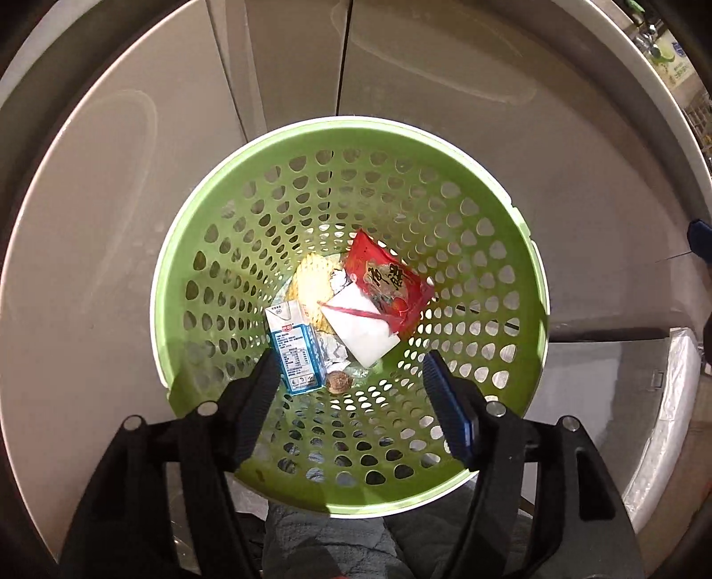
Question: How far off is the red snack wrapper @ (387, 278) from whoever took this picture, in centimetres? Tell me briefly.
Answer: The depth is 32 cm.

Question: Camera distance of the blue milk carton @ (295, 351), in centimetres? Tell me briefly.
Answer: Approximately 30 cm.

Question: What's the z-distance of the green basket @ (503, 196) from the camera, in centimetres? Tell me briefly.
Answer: Its depth is about 17 cm.

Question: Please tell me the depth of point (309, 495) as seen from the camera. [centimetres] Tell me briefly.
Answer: Somewhere near 14 cm.

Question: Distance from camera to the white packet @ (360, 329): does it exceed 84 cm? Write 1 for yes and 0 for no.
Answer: 0

